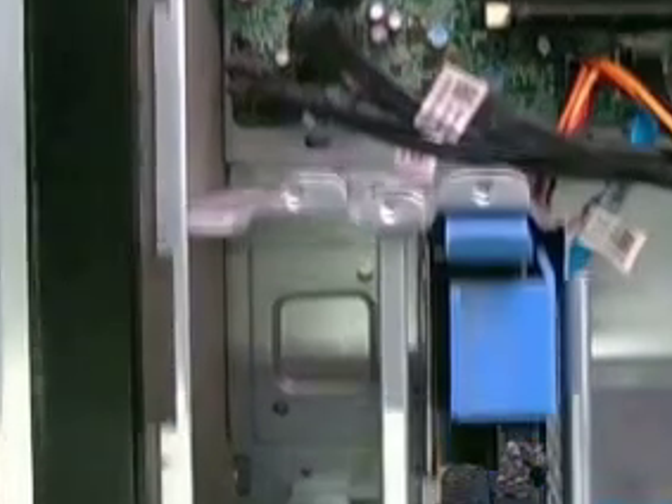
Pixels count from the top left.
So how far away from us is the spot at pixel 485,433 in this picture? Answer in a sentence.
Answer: The depth is 19.2 cm.
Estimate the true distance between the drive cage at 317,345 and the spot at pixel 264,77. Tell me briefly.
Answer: Straight line: 10.5 cm.
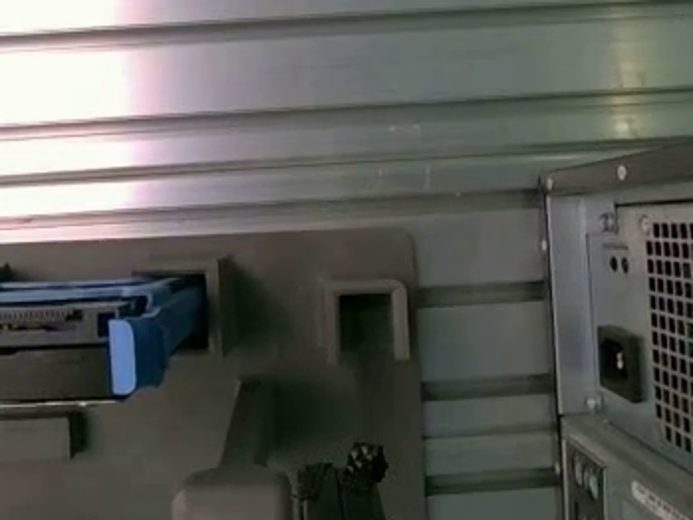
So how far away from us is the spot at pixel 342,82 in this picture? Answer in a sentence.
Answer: The depth is 33.5 cm.
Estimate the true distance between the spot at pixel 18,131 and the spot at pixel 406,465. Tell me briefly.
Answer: Straight line: 21.8 cm.
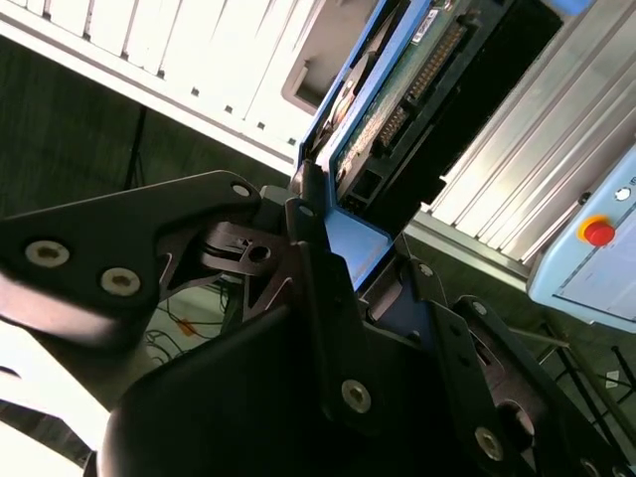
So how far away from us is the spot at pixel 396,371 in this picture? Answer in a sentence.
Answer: The depth is 8.4 cm.
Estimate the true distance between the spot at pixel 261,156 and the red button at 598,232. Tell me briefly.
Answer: Straight line: 40.4 cm.
